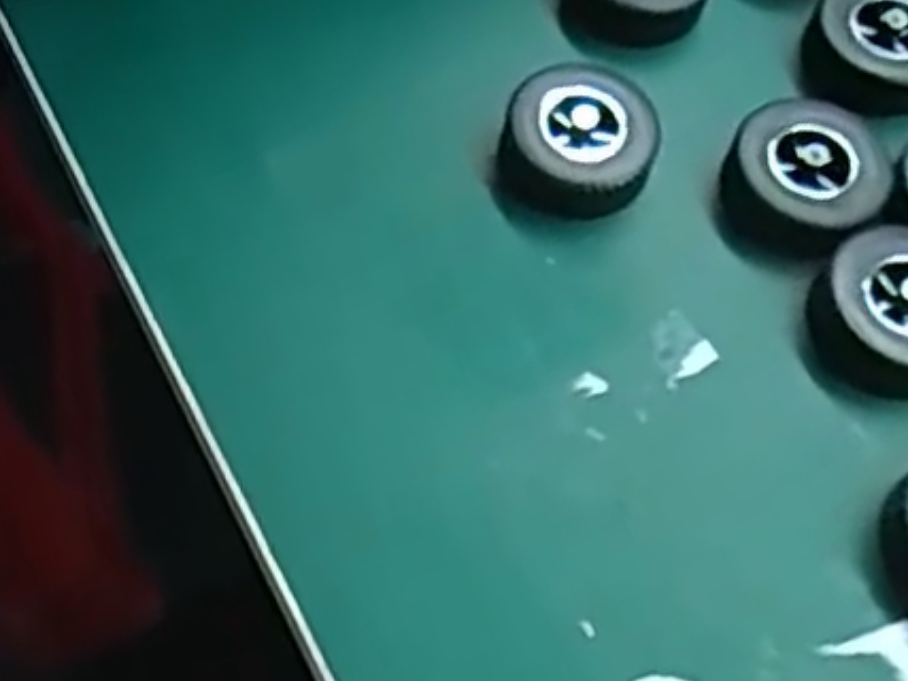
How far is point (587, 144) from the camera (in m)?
0.320
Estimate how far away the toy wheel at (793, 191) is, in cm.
32.5
